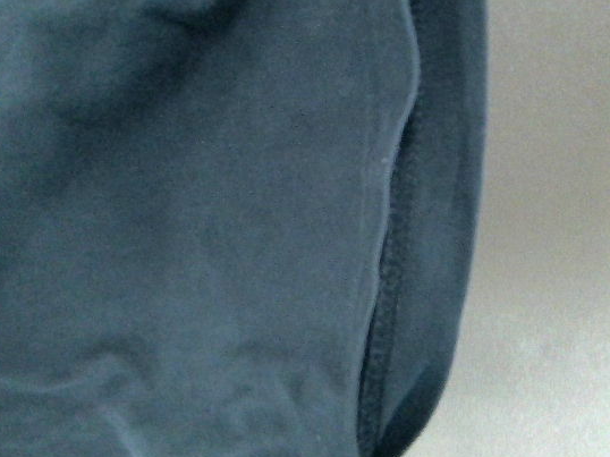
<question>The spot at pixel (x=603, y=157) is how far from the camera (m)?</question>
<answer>0.148m or so.</answer>
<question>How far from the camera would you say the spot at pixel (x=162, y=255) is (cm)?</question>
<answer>20.5cm from the camera.</answer>
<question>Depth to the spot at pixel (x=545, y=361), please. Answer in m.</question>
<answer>Somewhere near 0.172m.</answer>
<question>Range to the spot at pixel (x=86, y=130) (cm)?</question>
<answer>Around 20.1cm.</answer>
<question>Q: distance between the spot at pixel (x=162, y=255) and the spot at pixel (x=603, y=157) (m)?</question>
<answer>About 0.155m apart.</answer>
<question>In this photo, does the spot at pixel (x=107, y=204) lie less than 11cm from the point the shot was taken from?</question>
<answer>no</answer>
